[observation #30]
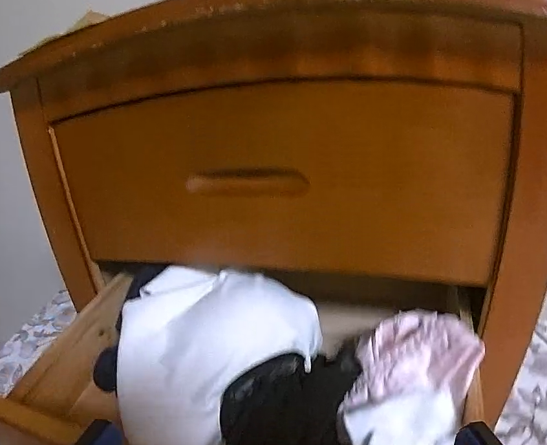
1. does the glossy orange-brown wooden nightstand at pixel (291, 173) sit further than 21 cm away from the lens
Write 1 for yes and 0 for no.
1
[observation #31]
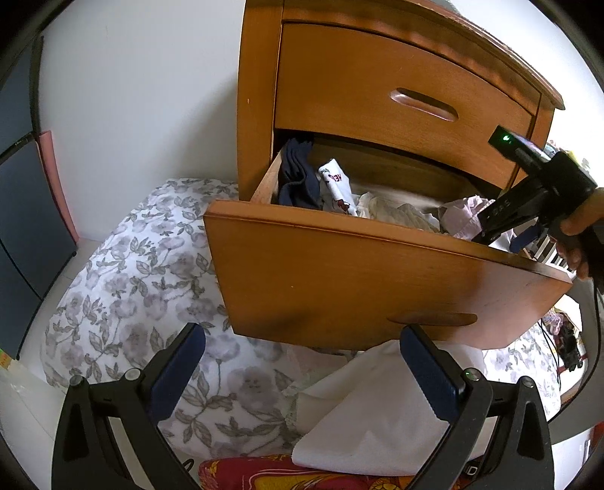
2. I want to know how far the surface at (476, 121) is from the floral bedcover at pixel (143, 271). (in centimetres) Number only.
64.8
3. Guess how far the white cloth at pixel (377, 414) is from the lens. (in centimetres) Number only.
14.5
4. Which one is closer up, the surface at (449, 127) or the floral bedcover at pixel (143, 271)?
surface at (449, 127)
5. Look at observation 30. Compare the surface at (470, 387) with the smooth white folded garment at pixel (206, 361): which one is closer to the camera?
surface at (470, 387)
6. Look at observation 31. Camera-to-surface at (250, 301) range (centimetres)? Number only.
17.9
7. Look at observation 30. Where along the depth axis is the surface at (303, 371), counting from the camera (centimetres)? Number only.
28.5
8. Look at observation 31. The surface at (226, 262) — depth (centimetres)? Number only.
15.0
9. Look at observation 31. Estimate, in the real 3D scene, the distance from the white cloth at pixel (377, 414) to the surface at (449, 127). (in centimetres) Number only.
33.8
